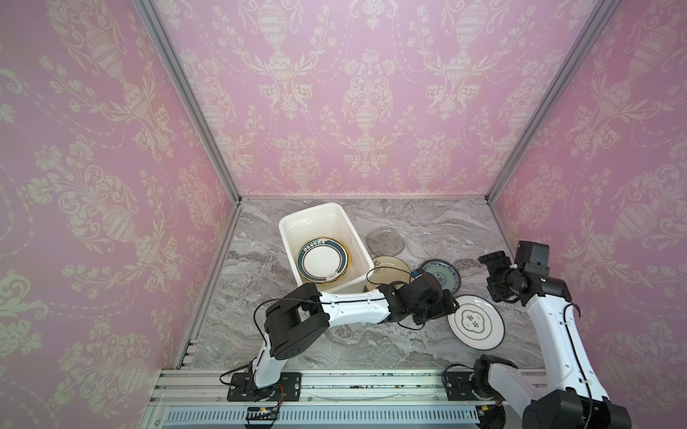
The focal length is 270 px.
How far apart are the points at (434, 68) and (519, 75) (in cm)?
27.7
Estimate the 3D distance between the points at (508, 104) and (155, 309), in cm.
130.8
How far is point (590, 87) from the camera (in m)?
0.76
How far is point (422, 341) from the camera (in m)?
0.84
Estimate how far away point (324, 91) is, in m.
0.90
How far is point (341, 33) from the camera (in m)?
0.77
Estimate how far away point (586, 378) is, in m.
0.41
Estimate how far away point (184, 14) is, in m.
0.74
